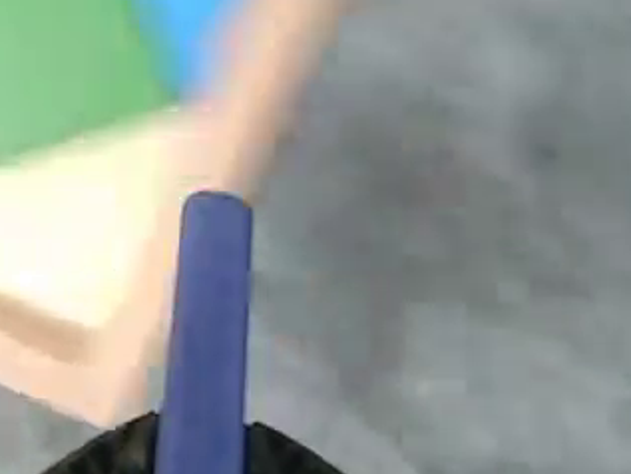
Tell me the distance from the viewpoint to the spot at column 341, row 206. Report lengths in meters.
0.149 meters
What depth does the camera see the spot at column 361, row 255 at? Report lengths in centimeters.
15.2 centimeters
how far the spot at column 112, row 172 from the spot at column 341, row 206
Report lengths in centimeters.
3.8 centimeters
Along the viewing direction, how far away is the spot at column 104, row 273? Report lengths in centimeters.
14.8 centimeters
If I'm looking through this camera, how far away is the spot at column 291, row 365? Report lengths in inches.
6.2 inches
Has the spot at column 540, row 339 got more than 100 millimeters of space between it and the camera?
yes
